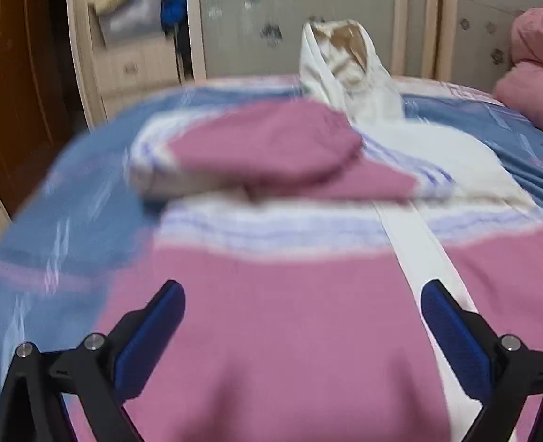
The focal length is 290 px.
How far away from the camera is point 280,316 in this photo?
0.719ft

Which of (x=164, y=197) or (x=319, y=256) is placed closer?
(x=319, y=256)

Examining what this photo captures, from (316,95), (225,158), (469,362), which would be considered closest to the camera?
(469,362)

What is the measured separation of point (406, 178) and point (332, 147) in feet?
0.345

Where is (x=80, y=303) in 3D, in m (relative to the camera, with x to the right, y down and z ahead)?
(-0.198, 0.087, 0.242)

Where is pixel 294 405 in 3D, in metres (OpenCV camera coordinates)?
(0.012, 0.121, 0.161)

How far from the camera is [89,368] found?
6.1cm

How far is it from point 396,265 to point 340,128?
0.676ft

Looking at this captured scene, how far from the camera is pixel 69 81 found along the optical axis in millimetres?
1694

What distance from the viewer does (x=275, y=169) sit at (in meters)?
0.328

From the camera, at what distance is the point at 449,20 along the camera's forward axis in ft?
2.548

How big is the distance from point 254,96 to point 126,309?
657mm

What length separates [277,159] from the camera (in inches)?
13.20

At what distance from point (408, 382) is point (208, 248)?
8.36 inches

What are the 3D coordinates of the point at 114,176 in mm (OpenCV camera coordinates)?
(-278, -73, 451)

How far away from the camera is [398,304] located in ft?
0.731

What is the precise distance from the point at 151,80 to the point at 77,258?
1.057 metres

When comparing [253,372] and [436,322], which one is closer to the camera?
[436,322]

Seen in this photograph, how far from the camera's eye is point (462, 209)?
0.317 m

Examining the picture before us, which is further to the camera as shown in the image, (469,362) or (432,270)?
(432,270)

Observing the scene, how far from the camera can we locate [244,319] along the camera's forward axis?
0.217 m

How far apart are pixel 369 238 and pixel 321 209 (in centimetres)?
7.0

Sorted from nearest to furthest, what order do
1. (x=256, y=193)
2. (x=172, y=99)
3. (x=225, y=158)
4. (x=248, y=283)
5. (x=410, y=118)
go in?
(x=248, y=283), (x=225, y=158), (x=256, y=193), (x=410, y=118), (x=172, y=99)
